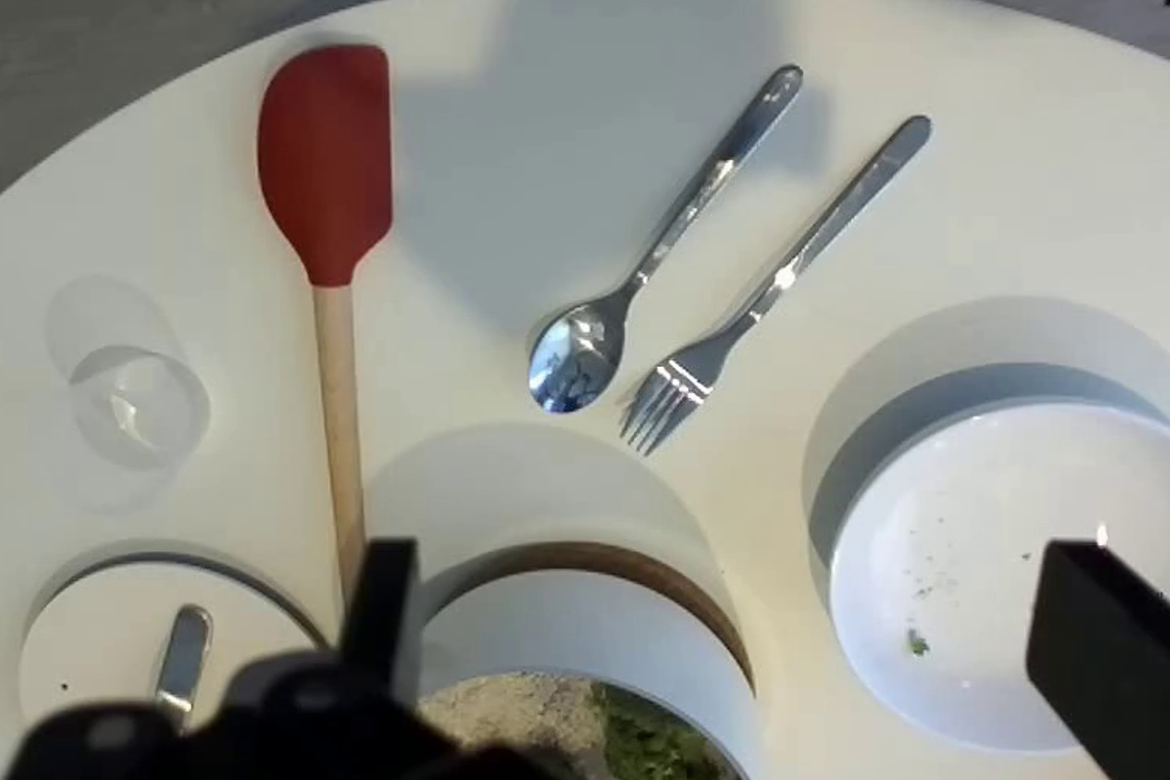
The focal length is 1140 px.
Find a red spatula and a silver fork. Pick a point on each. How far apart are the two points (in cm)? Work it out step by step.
Red spatula: at (323, 112), depth ≈ 51.1 cm
Silver fork: at (676, 387), depth ≈ 55.2 cm
Gap in the image plane ≈ 20.4 cm
Depth gap = 55.2 - 51.1 = 4.1 cm
Total distance = √(gap in the image plane² + depth gap²) = √(20.4² + 4.1²) = 20.8 cm
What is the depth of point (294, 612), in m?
0.637
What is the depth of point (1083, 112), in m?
0.479
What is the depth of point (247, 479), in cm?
61.4
